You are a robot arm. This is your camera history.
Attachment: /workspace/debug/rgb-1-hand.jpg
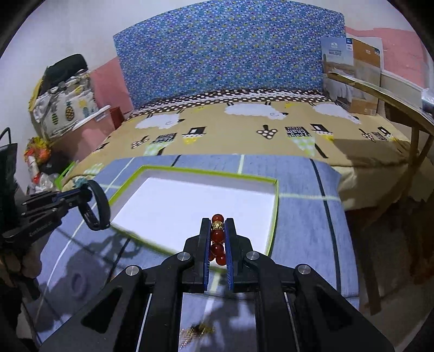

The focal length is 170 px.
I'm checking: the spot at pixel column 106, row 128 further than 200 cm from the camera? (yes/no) no
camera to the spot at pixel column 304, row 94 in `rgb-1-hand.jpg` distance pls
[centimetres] 102.4 cm
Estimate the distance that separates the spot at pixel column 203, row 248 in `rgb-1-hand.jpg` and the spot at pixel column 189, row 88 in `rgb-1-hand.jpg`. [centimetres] 138.2 cm
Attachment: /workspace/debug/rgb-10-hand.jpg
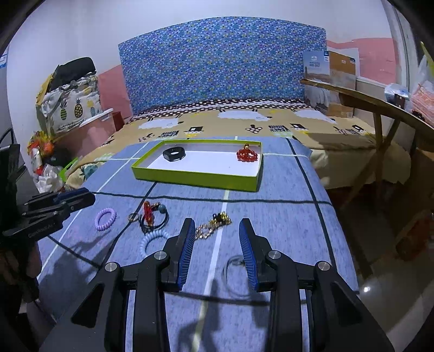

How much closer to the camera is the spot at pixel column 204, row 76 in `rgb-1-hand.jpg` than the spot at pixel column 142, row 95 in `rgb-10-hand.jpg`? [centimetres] 23.0 cm
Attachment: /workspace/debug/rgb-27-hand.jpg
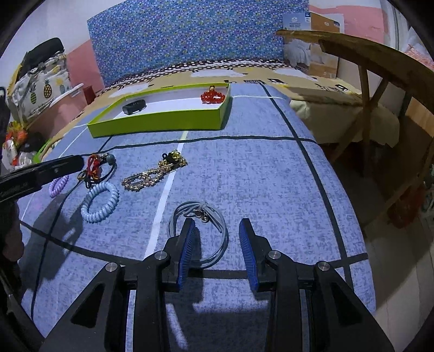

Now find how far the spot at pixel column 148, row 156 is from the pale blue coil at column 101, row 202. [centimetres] 8.6 cm
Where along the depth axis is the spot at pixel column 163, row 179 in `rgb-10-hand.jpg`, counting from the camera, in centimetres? 33.4 cm
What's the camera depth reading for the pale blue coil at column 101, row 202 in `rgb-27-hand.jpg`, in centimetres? 15.7 cm
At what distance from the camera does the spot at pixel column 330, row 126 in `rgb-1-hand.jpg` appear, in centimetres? 60.2 cm
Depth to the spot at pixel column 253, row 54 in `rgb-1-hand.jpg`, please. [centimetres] 95.3 cm
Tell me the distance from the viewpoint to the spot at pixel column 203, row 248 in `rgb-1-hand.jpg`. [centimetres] 8.1 cm
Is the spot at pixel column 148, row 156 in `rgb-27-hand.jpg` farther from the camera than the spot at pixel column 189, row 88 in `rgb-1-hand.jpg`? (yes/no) no
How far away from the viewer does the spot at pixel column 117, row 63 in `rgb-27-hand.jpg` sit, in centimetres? 101.3 cm
